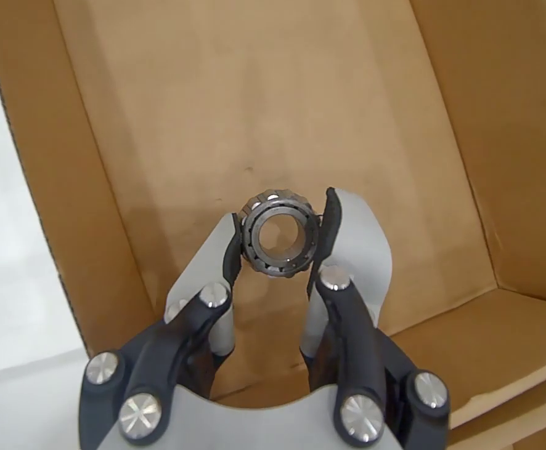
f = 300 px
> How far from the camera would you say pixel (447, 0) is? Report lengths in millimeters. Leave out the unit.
144
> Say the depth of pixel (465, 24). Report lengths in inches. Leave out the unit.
5.5
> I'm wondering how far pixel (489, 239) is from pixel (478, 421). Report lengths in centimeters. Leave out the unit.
9.8
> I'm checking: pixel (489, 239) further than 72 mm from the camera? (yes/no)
Yes
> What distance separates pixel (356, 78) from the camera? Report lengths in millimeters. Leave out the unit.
166
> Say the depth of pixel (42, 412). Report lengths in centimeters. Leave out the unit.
16.4
